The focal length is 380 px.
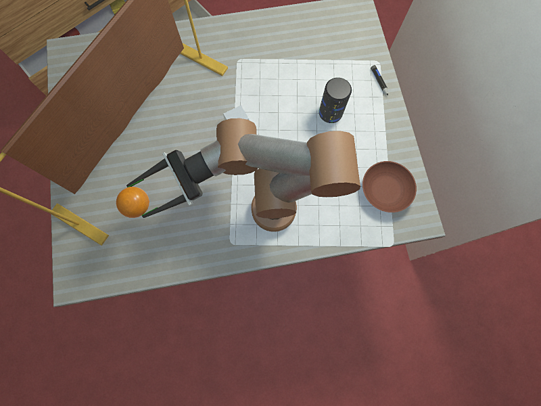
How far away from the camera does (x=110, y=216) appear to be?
95.3 centimetres

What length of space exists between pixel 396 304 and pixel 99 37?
1.413m

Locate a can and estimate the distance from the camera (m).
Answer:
(335, 99), 0.910 m

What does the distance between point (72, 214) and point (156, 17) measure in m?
0.514

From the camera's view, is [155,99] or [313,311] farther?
[313,311]

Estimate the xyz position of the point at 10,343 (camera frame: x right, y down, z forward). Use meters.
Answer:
(-1.048, 0.565, 1.512)

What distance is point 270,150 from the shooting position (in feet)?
2.329

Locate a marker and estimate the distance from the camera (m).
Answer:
(379, 78), 1.046 m

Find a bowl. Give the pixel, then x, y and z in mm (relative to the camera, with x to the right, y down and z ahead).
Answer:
[389,187], at (308, -41, 974)

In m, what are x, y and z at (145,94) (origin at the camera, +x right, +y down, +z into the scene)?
(-0.299, -0.258, 0.893)

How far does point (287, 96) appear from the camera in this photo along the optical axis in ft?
3.433

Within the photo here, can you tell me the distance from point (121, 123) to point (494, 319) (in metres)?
1.586

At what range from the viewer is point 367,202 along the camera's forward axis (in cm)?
96.6

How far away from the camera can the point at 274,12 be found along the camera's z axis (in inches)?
44.19

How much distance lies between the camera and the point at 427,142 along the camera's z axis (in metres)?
1.285

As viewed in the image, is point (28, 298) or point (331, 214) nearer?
point (331, 214)

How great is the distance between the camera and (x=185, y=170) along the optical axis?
0.789m

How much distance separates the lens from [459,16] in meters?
1.001

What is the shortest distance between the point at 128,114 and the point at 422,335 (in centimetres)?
138.0
